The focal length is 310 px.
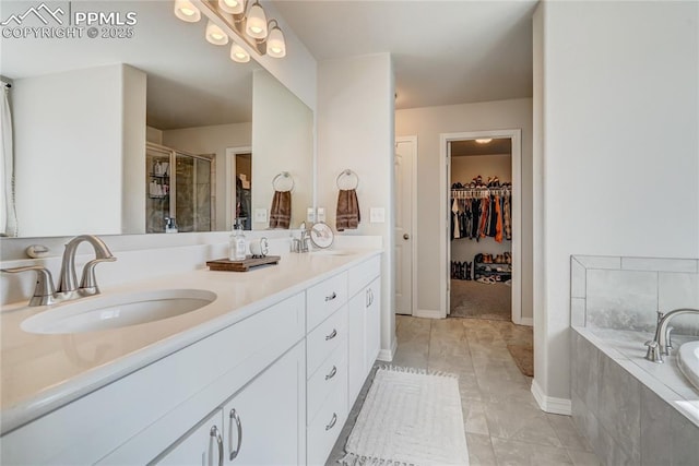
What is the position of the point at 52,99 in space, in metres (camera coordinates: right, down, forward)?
(-0.83, -0.37, 0.86)

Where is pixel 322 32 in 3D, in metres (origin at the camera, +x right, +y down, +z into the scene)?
(-0.19, -1.43, 2.19)

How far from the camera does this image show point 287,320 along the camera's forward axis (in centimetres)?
94

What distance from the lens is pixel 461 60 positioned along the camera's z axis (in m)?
2.55

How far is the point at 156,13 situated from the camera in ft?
3.83

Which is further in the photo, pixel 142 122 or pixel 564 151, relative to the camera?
pixel 564 151

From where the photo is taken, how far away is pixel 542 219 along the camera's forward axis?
5.99ft

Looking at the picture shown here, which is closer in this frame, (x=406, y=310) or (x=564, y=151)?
(x=564, y=151)

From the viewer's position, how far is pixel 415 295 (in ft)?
11.7

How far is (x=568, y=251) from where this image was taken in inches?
68.5

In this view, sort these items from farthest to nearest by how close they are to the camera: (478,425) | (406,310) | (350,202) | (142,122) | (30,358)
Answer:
1. (406,310)
2. (350,202)
3. (478,425)
4. (142,122)
5. (30,358)

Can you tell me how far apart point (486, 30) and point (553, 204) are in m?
1.32

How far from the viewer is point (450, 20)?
2.04 metres

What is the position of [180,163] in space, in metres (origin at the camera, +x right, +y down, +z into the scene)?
(-0.71, -0.29, 1.30)

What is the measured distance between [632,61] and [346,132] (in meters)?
1.77

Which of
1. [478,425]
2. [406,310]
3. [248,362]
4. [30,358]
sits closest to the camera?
[30,358]

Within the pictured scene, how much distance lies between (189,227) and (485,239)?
570cm

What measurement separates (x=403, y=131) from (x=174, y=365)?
3547 mm

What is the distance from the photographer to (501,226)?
5.27 metres

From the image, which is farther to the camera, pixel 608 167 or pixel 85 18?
pixel 608 167

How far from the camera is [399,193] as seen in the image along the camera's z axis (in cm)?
366

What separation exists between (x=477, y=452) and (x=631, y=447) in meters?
0.57

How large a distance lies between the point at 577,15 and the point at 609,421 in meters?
2.05
